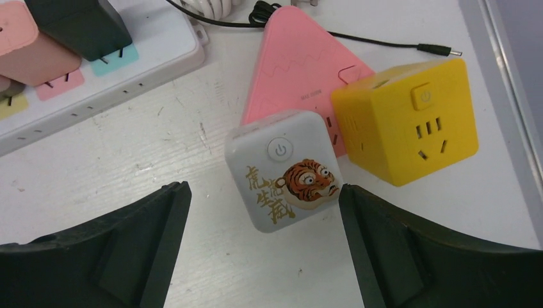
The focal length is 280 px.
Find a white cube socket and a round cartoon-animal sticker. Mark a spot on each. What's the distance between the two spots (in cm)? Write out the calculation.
White cube socket: at (280, 156), depth ≈ 14.4 cm
Round cartoon-animal sticker: at (308, 183), depth ≈ 15.1 cm
Difference in the image plane ≈ 2.1 cm
Depth difference = 15.1 − 14.4 = 0.7 cm
Total distance = √(difference in the image plane² + depth difference²) = √(2.1² + 0.7²) = 2.2 cm
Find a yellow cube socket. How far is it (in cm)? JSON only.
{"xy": [404, 109], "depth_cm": 15.1}
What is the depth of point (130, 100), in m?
0.229
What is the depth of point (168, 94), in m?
0.232
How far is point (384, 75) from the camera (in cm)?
17.9
